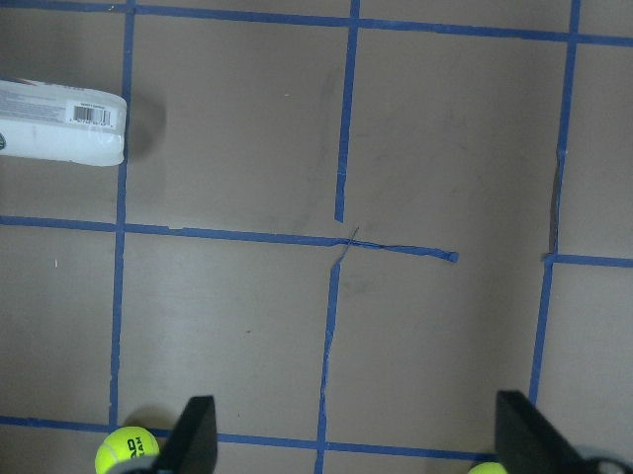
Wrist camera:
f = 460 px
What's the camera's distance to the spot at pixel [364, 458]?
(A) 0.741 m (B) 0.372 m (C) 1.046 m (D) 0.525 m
D
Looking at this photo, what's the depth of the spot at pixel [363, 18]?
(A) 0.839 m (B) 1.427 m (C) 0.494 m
C
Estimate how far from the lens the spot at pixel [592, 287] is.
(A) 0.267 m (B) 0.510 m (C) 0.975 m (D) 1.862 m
B
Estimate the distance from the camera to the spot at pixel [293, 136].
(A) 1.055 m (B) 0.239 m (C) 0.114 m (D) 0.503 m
D
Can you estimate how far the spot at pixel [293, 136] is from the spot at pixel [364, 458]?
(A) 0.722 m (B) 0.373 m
B
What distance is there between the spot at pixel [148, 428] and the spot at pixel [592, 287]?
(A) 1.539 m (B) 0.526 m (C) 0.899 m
B
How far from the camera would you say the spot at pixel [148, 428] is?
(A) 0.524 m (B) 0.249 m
A
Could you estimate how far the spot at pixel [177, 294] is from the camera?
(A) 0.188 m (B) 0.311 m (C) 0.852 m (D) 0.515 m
D
